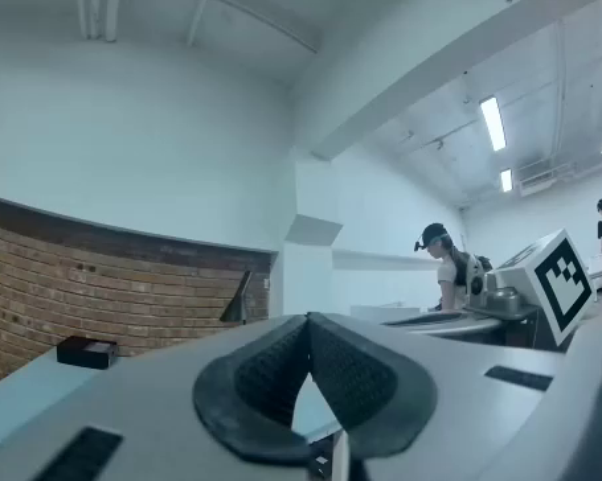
Quick one: depth of pixel (180,333) (inches)? No need to be exact.

39

Quick one: depth of pixel (241,239) (inches)? No need to be exact.

46

Quick one: depth of pixel (176,334) (inches)? No need to be exact.

39

Quick one: depth of pixel (275,304) (inches)? No need to be exact.

50

Quick one: depth of pixel (318,375) (inches)? No need to be exact.

4

Quick one: depth of pixel (248,48) (inches)? No need to be exact.

50

What's the distance from my viewpoint to pixel (304,70) (inches)? No need to be exact.

60

